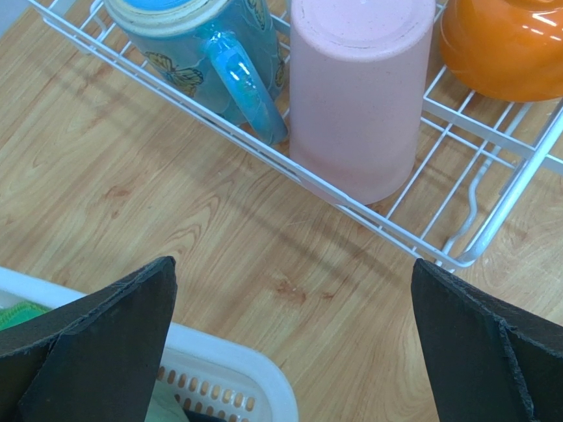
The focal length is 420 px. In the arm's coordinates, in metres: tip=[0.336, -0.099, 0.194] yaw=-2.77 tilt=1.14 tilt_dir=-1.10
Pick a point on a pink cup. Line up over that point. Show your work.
Pink cup: pixel (359, 79)
Where the gripper would land: (346, 304)
Gap right in the picture ≈ 0.025 m
Gap up in the picture ≈ 0.084 m
Picture right, in the arm's axes = (cos(yaw), sin(yaw)) = (cos(-2.77), sin(-2.77)) = (-0.932, -0.363)
Picture up, in the arm's axes = (-sin(yaw), cos(yaw)) = (0.363, -0.932)
Move = gap right × picture right + gap up × picture up = 0.025 × (-0.932, -0.363) + 0.084 × (0.363, -0.932) = (0.007, -0.087) m
New position = tip + move = (0.336, -0.099) + (0.007, -0.087) = (0.343, -0.186) m
Distance to move = √(0.007² + (-0.087)²) = 0.087 m
Lined up already (within 0.02 m)? 0.087 ≥ 0.02, so no
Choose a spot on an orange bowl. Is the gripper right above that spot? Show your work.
Orange bowl: pixel (532, 29)
Where the gripper would land: (346, 304)
Gap right in the picture ≈ 0.123 m
Gap up in the picture ≈ 0.152 m
Picture right, in the arm's axes = (cos(yaw), sin(yaw)) = (cos(-2.77), sin(-2.77)) = (-0.932, -0.363)
Picture up, in the arm's axes = (-sin(yaw), cos(yaw)) = (0.363, -0.932)
Move = gap right × picture right + gap up × picture up = 0.123 × (-0.932, -0.363) + 0.152 × (0.363, -0.932) = (-0.059, -0.186) m
New position = tip + move = (0.336, -0.099) + (-0.059, -0.186) = (0.277, -0.285) m
Distance to move = √((-0.059)² + (-0.186)²) = 0.195 m
Lined up (within 0.02 m)? 0.195 ≥ 0.02, so no
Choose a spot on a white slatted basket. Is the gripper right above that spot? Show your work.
White slatted basket: pixel (249, 381)
Where the gripper would land: (346, 304)
Gap right in the picture ≈ -0.044 m
Gap up in the picture ≈ -0.046 m
Picture right, in the arm's axes = (cos(yaw), sin(yaw)) = (cos(-2.77), sin(-2.77)) = (-0.932, -0.363)
Picture up, in the arm's axes = (-sin(yaw), cos(yaw)) = (0.363, -0.932)
Move = gap right × picture right + gap up × picture up = -0.044 × (-0.932, -0.363) + (-0.046) × (0.363, -0.932) = (0.024, 0.059) m
New position = tip + move = (0.336, -0.099) + (0.024, 0.059) = (0.360, -0.040) m
Distance to move = √(0.024² + 0.059²) = 0.064 m
Lined up (within 0.02 m)? 0.064 ≥ 0.02, so no
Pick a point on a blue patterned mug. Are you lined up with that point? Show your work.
Blue patterned mug: pixel (185, 29)
Where the gripper would land: (346, 304)
Gap right in the picture ≈ -0.063 m
Gap up in the picture ≈ 0.130 m
Picture right, in the arm's axes = (cos(yaw), sin(yaw)) = (cos(-2.77), sin(-2.77)) = (-0.932, -0.363)
Picture up, in the arm's axes = (-sin(yaw), cos(yaw)) = (0.363, -0.932)
Move = gap right × picture right + gap up × picture up = -0.063 × (-0.932, -0.363) + 0.130 × (0.363, -0.932) = (0.106, -0.098) m
New position = tip + move = (0.336, -0.099) + (0.106, -0.098) = (0.442, -0.197) m
Distance to move = √(0.106² + (-0.098)²) = 0.144 m
Lined up (within 0.02 m)? 0.144 ≥ 0.02, so no
